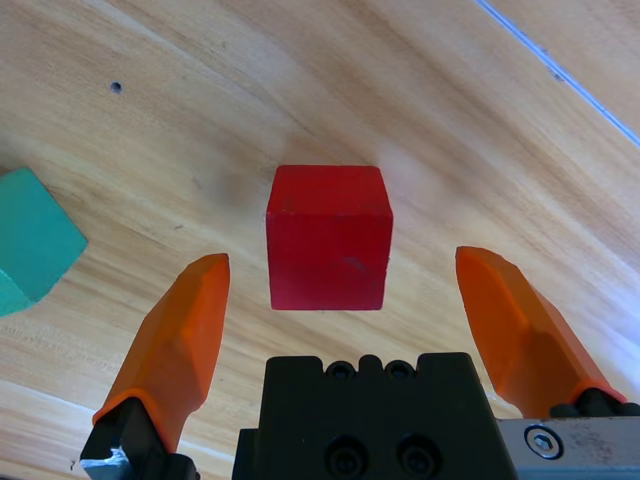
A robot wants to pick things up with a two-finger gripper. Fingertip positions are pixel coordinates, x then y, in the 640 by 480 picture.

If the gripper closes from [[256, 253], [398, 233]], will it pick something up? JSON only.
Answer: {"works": true}

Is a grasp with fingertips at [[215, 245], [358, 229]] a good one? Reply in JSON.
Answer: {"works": false, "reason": "finger_hits_object"}

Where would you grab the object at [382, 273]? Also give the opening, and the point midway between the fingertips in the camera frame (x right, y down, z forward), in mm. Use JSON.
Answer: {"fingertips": [[248, 222], [403, 222]], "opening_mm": 62, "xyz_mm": [3, -8, 156]}

